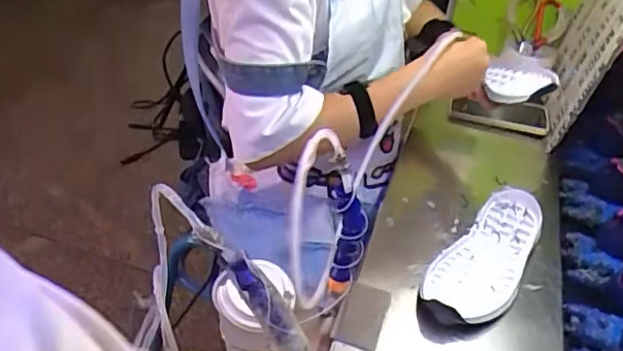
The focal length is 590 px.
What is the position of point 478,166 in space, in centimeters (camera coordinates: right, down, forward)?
(39.2, -2.1, 138.6)

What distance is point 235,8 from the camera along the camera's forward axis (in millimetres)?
641

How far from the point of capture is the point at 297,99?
681mm

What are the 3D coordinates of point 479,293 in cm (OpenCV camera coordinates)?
(20.1, 14.1, 70.4)

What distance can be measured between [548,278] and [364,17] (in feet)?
1.35

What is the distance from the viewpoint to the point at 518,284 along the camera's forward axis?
2.370ft

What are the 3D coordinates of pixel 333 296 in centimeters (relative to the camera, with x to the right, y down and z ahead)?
(2.6, 14.2, 69.5)

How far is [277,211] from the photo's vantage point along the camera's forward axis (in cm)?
88.5

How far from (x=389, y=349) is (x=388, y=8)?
45.6 centimetres

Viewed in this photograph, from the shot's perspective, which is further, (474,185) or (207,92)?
(474,185)

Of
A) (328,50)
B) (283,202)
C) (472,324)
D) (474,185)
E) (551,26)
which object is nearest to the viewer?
(472,324)

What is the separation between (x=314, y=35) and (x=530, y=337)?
1.412ft

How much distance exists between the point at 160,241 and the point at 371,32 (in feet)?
1.26

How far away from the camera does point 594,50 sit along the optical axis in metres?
0.97

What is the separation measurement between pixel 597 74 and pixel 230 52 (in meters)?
0.57

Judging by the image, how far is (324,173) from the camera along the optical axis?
870 mm

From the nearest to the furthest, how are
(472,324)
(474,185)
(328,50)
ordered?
1. (472,324)
2. (328,50)
3. (474,185)

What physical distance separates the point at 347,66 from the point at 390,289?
11.54 inches

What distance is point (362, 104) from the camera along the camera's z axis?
745 mm

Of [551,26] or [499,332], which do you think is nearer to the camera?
[499,332]

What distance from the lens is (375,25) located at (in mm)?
794

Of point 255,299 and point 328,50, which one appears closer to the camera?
point 255,299

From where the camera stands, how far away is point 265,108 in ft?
2.22
